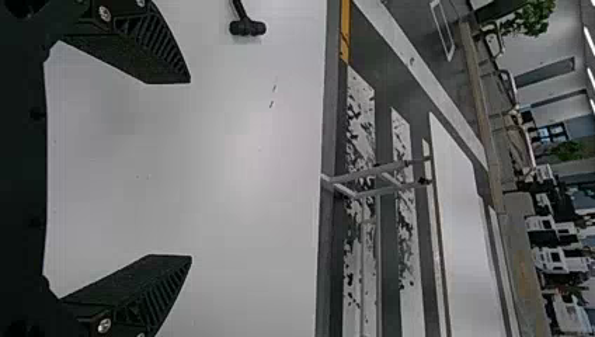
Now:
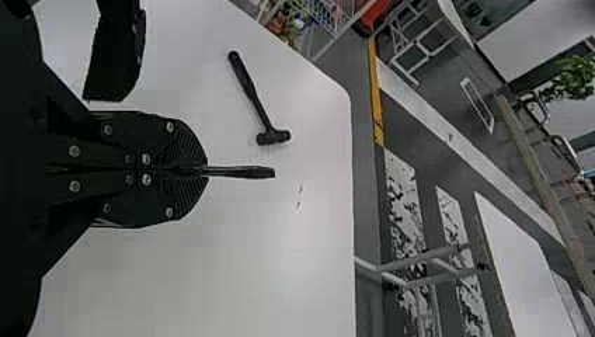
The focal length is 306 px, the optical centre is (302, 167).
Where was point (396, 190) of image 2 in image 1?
[355, 109]
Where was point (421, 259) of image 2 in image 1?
[370, 173]
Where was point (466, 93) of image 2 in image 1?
[433, 15]
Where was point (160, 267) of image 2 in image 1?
[136, 151]
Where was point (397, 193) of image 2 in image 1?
[356, 111]
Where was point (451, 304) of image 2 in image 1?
[389, 213]
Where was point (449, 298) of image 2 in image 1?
[388, 208]
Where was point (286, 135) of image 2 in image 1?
[261, 28]
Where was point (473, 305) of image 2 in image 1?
[407, 215]
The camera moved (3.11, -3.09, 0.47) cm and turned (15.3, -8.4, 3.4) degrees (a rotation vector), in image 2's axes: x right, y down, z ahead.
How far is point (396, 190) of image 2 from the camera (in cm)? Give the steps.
In image 1: (355, 109)
Lens distortion: small
Corrected for the turn = (355, 109) rotated by (-15.3, 8.4, -3.4) degrees = (401, 186)
Disparity in x = 401 - 396 = 5 px, too small to triangulate
Estimated depth: about 229.7 cm
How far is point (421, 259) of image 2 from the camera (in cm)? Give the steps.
In image 1: (370, 173)
Lens distortion: small
Corrected for the turn = (370, 173) rotated by (-15.3, 8.4, -3.4) degrees = (426, 254)
Disparity in x = 426 - 421 = 5 px, too small to triangulate
Estimated depth: about 142.0 cm
